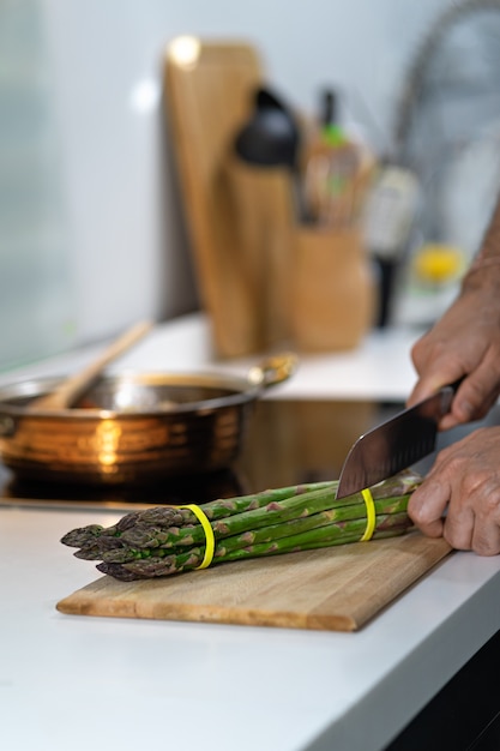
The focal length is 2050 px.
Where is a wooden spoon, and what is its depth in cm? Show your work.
Location: (89, 372)
Opposite edges: (32, 410), (151, 323)
Size in pixels = sqrt((151 - 32)^2 + (410 - 323)^2) = 147 px
Real size ≈ 11.7 cm
Depth = focal length * real size / size in pixels = 2050 * 11.7 / 147 = 163.2 cm
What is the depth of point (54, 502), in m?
1.500
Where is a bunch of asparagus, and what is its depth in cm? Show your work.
Location: (241, 528)
Opposite edges: (76, 553), (407, 503)
Size in pixels = sqrt((407 - 76)^2 + (553 - 503)^2) = 335 px
Real size ≈ 21.5 cm
Depth = focal length * real size / size in pixels = 2050 * 21.5 / 335 = 131.6 cm
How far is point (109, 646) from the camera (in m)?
1.201
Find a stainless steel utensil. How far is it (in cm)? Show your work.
Location: (395, 444)
Opposite edges: (337, 492), (457, 388)
Size in pixels = sqrt((457 - 337)^2 + (492 - 388)^2) = 159 px
Real size ≈ 11.0 cm
Depth = focal length * real size / size in pixels = 2050 * 11.0 / 159 = 141.8 cm
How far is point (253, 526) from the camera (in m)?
1.315
